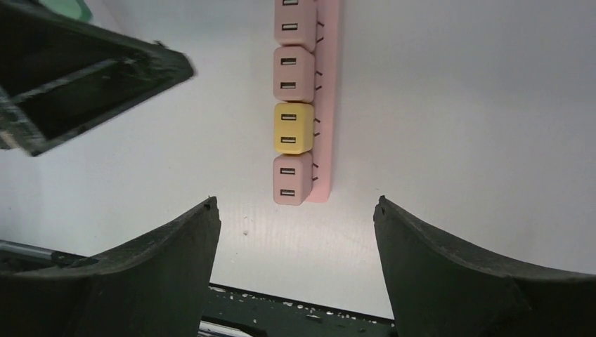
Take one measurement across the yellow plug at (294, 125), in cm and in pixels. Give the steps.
True span ~ 4.0 cm
Endpoints: (294, 103), (294, 154)
Span in the image = 154 - 103 = 51 px
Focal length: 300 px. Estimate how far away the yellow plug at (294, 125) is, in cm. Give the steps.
Depth = focal length * true span / span in the image = 300 * 4.0 / 51 = 23.5 cm
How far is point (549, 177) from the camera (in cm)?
26.7
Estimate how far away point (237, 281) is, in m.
0.355
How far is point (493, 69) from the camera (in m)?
0.265
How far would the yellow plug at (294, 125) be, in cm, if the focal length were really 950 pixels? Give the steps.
Depth = focal length * true span / span in the image = 950 * 4.0 / 51 = 74.5 cm
